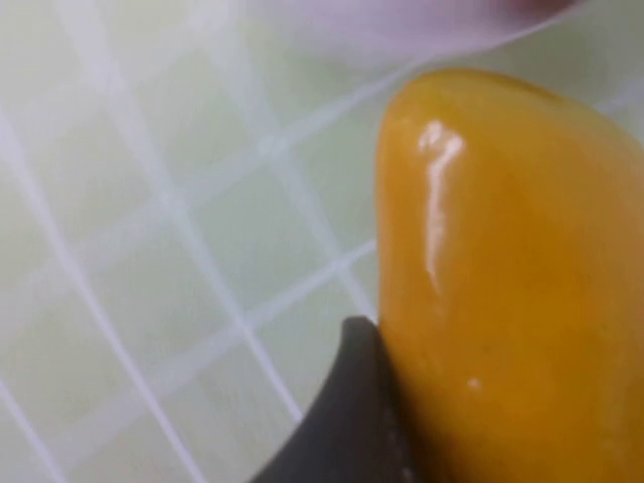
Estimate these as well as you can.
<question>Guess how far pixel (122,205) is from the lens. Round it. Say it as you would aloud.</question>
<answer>twenty-three centimetres</answer>
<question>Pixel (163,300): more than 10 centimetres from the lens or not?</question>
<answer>yes</answer>
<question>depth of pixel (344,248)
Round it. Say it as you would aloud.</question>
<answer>twenty-three centimetres</answer>
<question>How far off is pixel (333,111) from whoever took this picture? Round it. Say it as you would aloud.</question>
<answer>twenty-three centimetres</answer>
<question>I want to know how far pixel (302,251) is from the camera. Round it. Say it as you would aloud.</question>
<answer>twenty-three centimetres</answer>
